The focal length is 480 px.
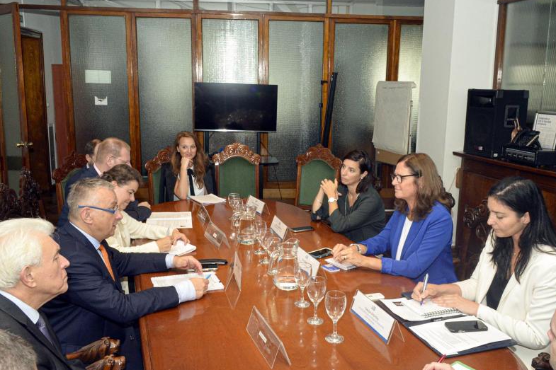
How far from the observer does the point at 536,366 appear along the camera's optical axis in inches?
58.5

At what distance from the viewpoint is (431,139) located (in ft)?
16.3

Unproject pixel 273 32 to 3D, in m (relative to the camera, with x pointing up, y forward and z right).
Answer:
(2.03, 6.37, -0.06)

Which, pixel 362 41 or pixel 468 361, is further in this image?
pixel 362 41

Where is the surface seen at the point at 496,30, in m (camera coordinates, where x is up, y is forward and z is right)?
(1.51, 4.63, 2.12)

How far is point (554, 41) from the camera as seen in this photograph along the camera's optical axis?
4.10 m

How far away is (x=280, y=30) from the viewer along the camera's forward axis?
637 cm

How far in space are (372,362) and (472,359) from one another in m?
0.33

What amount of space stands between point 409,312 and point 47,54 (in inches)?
311

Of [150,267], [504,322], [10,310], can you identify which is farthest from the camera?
[150,267]

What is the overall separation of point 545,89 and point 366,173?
84.1 inches

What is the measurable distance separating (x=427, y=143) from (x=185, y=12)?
11.4ft

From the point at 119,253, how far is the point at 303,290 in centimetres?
99

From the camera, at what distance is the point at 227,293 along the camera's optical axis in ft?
6.82

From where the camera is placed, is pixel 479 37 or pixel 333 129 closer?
pixel 479 37

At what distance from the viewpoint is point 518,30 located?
4.46m

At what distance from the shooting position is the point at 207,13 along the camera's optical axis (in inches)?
244

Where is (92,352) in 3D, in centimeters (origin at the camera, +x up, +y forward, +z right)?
(-58, 170, -64)

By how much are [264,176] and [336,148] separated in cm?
107

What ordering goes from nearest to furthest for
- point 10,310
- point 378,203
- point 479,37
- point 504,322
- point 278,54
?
point 10,310
point 504,322
point 378,203
point 479,37
point 278,54

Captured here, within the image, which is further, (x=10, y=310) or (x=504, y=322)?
(x=504, y=322)

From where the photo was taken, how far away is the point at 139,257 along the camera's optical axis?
244 cm

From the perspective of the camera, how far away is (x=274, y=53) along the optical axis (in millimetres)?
6430
